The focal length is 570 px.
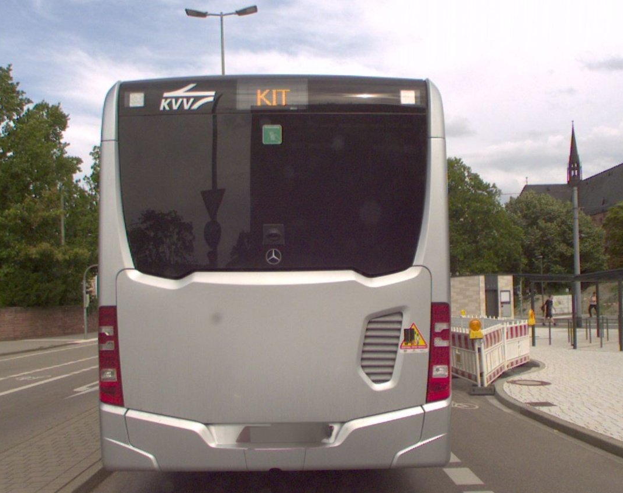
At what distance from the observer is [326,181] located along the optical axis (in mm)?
4078

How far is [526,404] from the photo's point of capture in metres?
8.01

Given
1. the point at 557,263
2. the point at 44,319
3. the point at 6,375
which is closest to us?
the point at 6,375

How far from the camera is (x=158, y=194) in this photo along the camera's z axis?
13.0 feet

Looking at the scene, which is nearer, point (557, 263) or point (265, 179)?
point (265, 179)

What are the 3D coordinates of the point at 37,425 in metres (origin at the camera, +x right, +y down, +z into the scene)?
(-3.87, 2.49, 7.75)

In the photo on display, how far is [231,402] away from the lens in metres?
3.85

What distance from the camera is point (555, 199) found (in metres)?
77.6

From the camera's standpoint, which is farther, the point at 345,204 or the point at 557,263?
the point at 557,263

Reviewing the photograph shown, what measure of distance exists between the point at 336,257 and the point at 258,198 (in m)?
0.67

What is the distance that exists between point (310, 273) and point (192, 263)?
83 cm

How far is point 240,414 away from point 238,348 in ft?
1.50

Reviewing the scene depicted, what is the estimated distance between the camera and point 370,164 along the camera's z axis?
4097mm

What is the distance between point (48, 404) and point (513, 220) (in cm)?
7513

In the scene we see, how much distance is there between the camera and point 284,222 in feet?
13.0

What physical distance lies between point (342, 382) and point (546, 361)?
11712 mm

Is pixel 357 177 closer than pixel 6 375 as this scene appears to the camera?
Yes

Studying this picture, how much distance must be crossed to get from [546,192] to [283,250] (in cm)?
8350

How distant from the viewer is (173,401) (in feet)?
12.6

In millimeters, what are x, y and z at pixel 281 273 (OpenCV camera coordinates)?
(-216, 192, 3934)

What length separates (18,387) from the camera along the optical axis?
12743mm

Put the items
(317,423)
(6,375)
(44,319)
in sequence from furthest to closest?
(44,319) > (6,375) > (317,423)

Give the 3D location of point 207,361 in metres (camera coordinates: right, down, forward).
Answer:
(-0.73, 0.79, 3.90)
